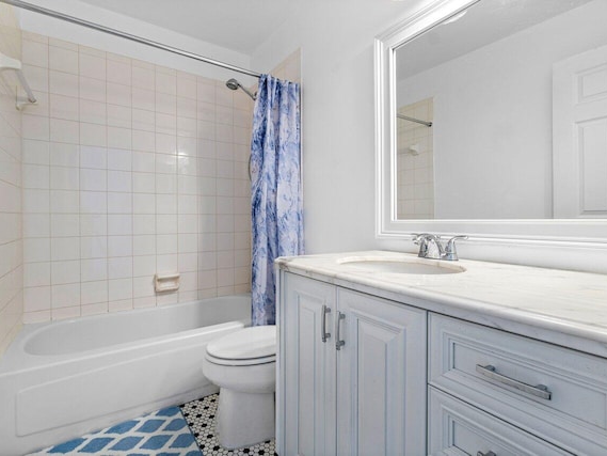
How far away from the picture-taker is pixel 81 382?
1.46 meters

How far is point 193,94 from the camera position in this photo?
8.11 ft

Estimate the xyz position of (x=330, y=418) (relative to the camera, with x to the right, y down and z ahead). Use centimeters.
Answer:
(8, 58, 96)

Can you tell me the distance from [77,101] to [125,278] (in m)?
1.20

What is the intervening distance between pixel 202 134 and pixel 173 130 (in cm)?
22

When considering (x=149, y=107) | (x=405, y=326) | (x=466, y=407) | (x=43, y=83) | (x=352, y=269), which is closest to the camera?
(x=466, y=407)

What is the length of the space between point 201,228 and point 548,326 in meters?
2.37

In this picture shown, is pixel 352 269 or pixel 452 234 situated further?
pixel 452 234

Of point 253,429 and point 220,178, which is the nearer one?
point 253,429

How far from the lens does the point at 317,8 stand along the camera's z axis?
6.13ft

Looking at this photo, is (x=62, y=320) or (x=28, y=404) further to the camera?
(x=62, y=320)

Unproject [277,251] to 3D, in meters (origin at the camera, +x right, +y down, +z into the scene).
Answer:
(-0.16, 0.14, 1.91)

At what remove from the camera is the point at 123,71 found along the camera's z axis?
2.19m

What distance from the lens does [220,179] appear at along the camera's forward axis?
2599mm

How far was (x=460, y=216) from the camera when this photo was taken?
1236 millimetres

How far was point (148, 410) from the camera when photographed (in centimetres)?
163

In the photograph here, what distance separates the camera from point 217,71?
2.58 metres

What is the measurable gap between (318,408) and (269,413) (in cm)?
58

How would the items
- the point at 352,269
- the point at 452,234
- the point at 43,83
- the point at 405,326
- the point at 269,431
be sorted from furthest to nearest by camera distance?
the point at 43,83 > the point at 269,431 > the point at 452,234 > the point at 352,269 > the point at 405,326

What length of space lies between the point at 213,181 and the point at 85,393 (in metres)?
1.63

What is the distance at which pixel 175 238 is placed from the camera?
7.86 ft

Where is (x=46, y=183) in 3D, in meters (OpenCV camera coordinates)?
(-1.60, -0.28, 1.95)

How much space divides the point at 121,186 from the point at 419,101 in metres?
1.98
